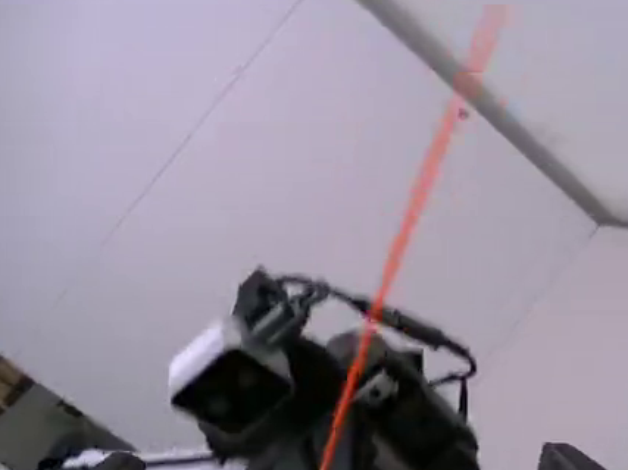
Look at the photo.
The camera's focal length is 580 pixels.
How far does the camera sit from the point at x=155, y=341 (centimeters)? -> 91.1
Estimate the distance that separates the point at x=155, y=341 and the point at x=544, y=370. Answer in centimeters. -> 59.3
Tell me the distance from the camera to the point at x=496, y=102. Answer in centimeters. -> 92.2
What distance separates the point at x=431, y=237 from the point at x=27, y=44 (centimeters)? -> 67.1
If I drew a straight line from the point at x=347, y=182 to the point at x=614, y=81, how long would it be (centimeters)? -> 40.6
Determine whether the point at x=431, y=237 is positioned farther from the camera than the point at x=614, y=81. -> yes
Tell me if the point at x=544, y=370 is beyond 40 centimeters from the camera. -> yes
From where this photo was taken, how far away is the point at x=347, y=182 (centimeters)? -> 91.8
